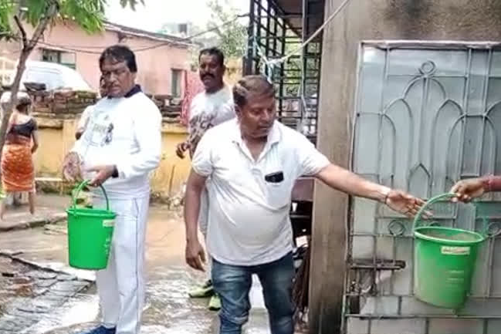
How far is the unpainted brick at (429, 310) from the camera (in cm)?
344.3
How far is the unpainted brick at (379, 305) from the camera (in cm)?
345.1
